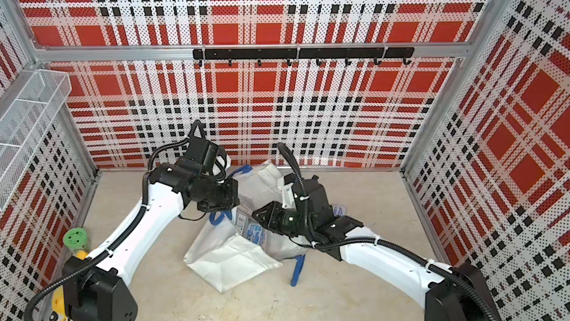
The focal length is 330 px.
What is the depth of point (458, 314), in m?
0.451
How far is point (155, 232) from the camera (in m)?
0.547
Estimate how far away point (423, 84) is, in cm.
101.1
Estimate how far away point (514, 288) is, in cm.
80.2
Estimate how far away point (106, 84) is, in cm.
100.5
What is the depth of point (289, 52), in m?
0.897
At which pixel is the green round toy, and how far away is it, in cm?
(76, 238), 99.5 cm
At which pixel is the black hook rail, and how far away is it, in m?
(259, 54), 0.890 m
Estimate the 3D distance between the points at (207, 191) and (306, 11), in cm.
54.3
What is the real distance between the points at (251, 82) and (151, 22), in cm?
32.3
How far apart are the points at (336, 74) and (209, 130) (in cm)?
45.0
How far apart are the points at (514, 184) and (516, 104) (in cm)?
18.9
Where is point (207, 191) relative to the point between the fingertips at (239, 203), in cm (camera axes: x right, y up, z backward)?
-6.7, 2.5, 14.6
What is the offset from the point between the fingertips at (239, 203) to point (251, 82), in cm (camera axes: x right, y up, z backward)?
4.0, 36.7, -17.4
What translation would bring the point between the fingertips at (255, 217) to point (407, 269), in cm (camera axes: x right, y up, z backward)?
21.5, -6.5, 34.8
